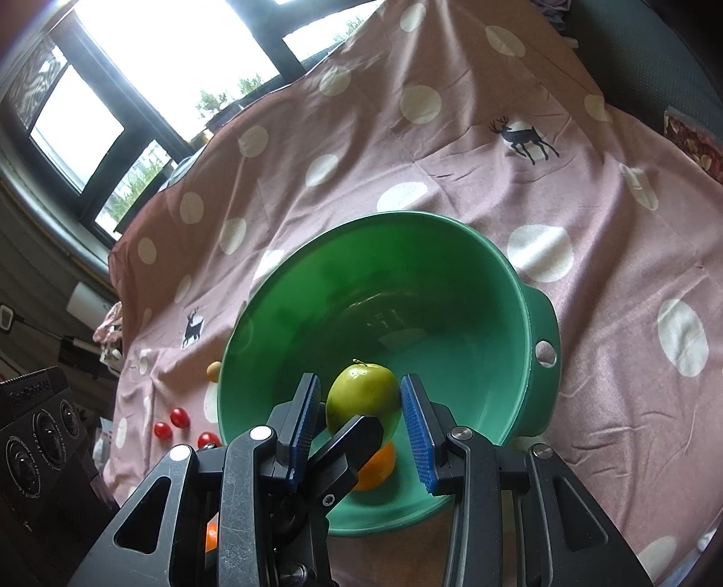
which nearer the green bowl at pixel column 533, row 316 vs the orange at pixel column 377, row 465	green bowl
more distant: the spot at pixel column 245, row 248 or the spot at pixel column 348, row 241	spot at pixel column 245, row 248
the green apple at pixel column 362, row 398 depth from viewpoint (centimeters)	11
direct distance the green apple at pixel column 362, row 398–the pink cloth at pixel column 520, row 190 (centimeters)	27
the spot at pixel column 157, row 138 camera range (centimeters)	76
